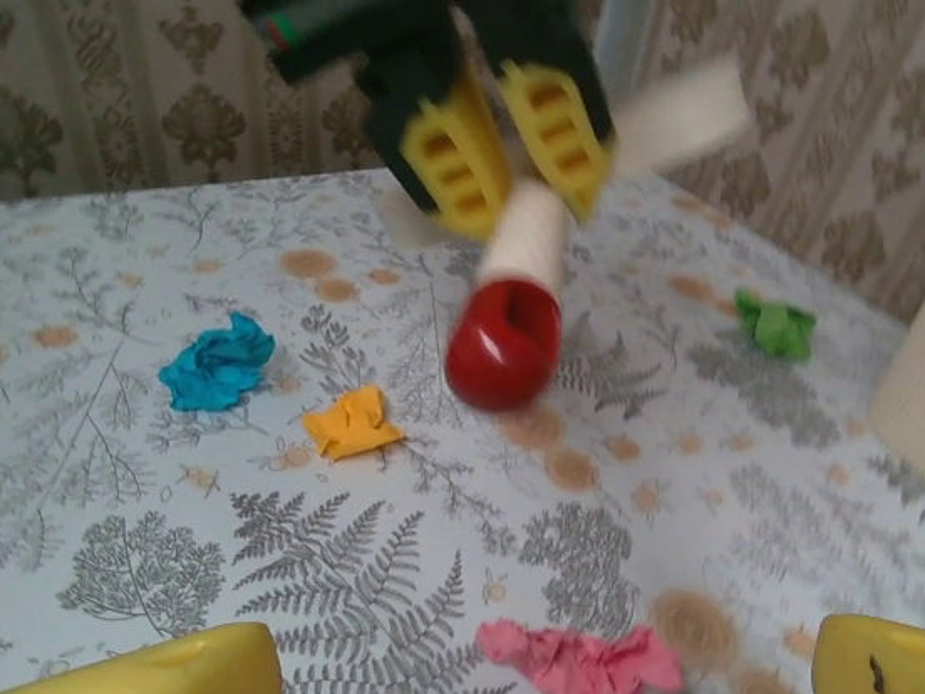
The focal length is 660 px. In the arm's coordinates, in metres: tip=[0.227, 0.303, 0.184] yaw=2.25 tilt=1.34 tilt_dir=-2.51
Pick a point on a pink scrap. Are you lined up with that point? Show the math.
Pink scrap: at (585, 662)
Going straight down, the gripper lands: below the picture
Gap right in the picture ~ 0.047 m
Gap up in the picture ~ 0.090 m
Picture right, in the arm's axes = (cos(yaw), sin(yaw)) = (cos(2.25), sin(2.25)) = (-0.628, 0.778)
Picture up, in the arm's axes = (-sin(yaw), cos(yaw)) = (-0.778, -0.628)
Move = gap right * picture right + gap up * picture up = 0.047 * (-0.628, 0.778) + 0.090 * (-0.778, -0.628) = (-0.100, -0.020) m
Target = tip + move = (0.227, 0.303) + (-0.100, -0.020) = (0.127, 0.283) m
Length of the move = sqrt((-0.100)**2 + (-0.020)**2) = 0.102 m
Lined up (within 0.02 m)? 0.102 >= 0.02, so no
